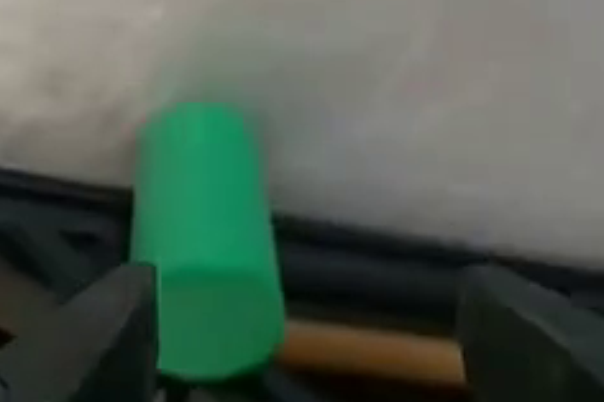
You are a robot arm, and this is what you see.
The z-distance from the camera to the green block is 6.2 inches.
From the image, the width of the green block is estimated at 1.1 inches.
